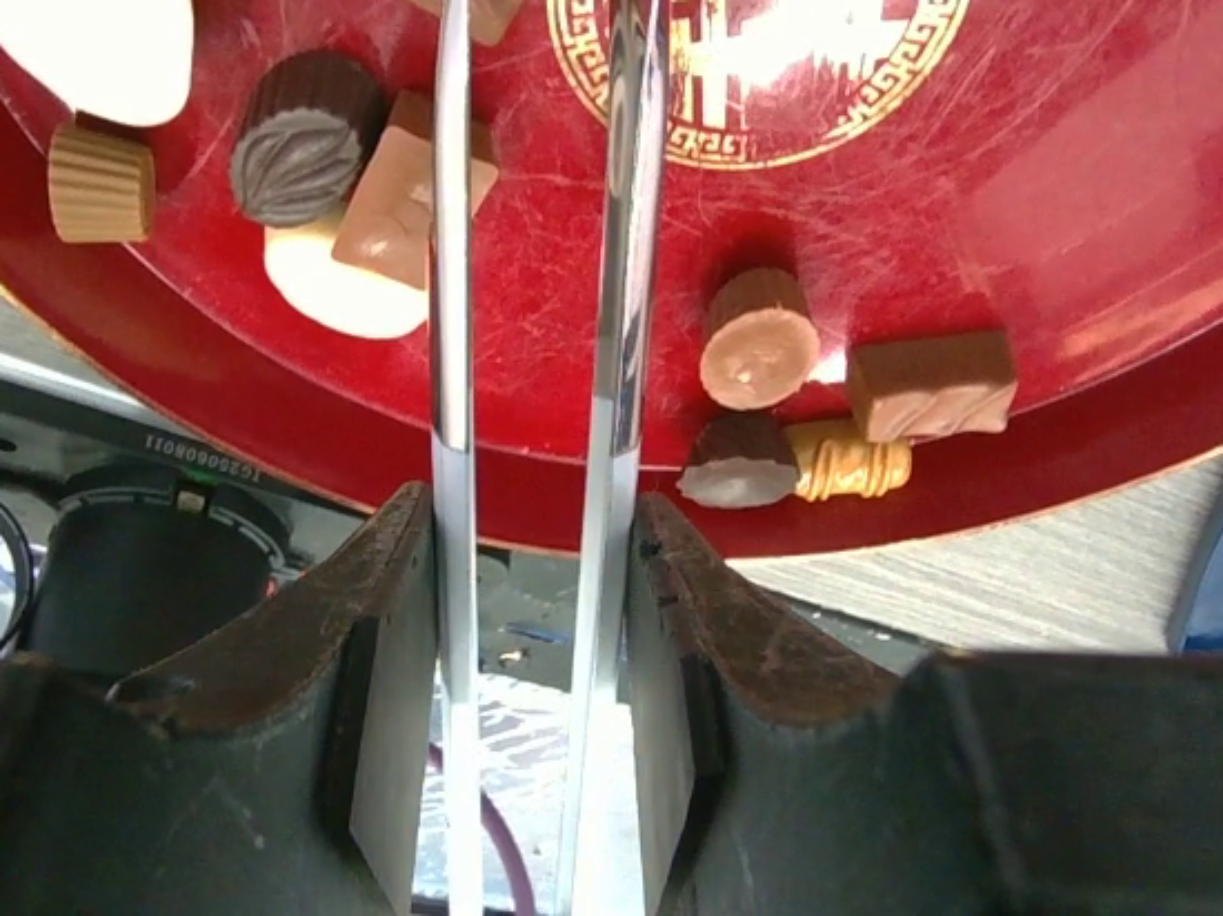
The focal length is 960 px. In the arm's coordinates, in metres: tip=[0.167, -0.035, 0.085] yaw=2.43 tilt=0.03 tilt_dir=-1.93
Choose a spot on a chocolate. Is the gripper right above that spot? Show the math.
Chocolate: pixel (316, 105)
Going straight down, the gripper lands at: (533, 205)
Error right in the image ≈ -0.037 m
Error up in the image ≈ 0.032 m
Image right, in the arm's axes = (cos(yaw), sin(yaw)) = (cos(2.43), sin(2.43)) = (-0.757, 0.653)
Image up, in the arm's axes = (-sin(yaw), cos(yaw)) = (-0.653, -0.757)
Move = error right * image right + error up * image up = -0.037 * (-0.757, 0.653) + 0.032 * (-0.653, -0.757) = (0.007, -0.048) m
Goal = tip + move = (0.167, -0.035) + (0.007, -0.048) = (0.174, -0.083) m
Length of the move = sqrt(0.007^2 + (-0.048)^2) = 0.049 m
Lined up (within 0.02 m)? 0.049 >= 0.02, so no
